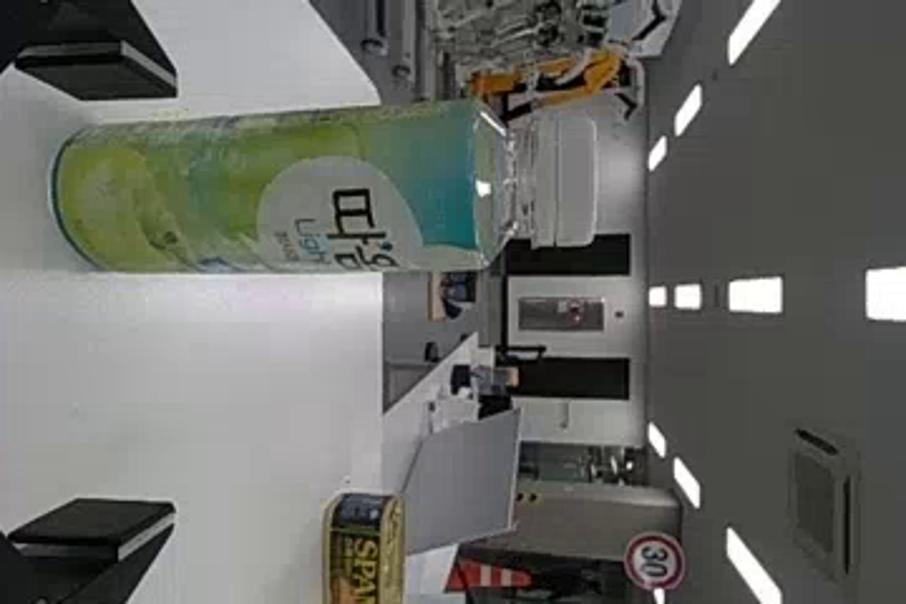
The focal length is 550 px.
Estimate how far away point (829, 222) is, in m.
3.563
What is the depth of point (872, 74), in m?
3.153
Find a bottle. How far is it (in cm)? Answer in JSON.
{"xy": [273, 190], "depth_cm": 17.8}
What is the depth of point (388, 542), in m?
0.425
